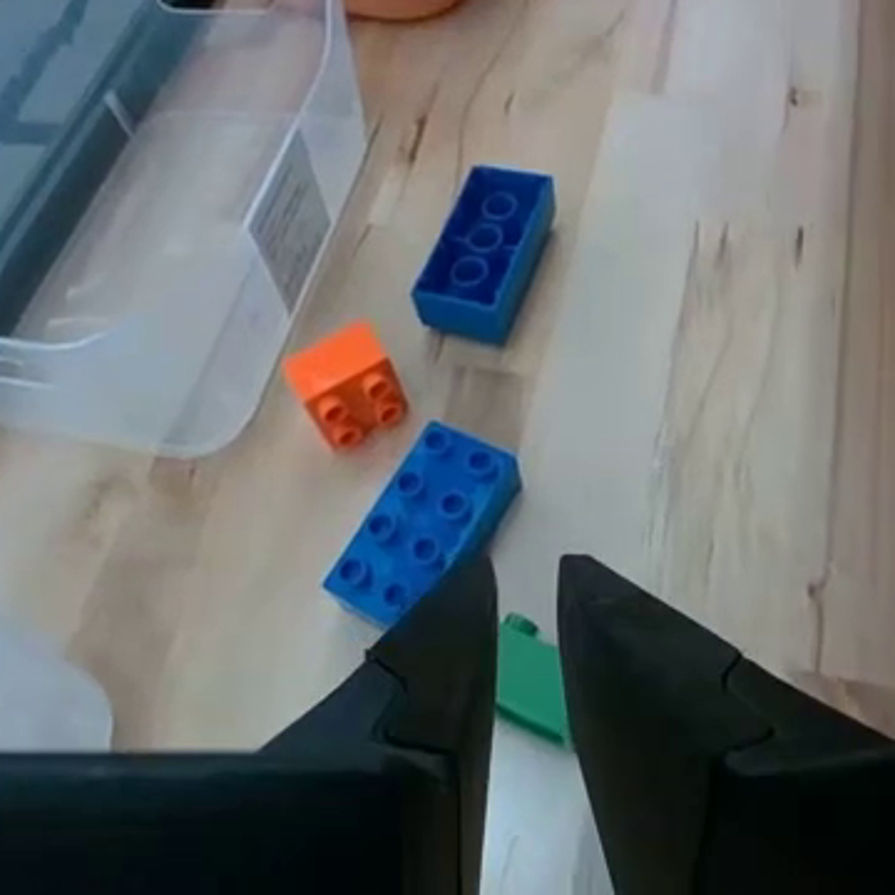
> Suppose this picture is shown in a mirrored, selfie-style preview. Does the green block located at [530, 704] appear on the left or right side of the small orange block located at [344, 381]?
left
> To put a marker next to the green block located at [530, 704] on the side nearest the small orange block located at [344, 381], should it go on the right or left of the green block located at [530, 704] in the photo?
left
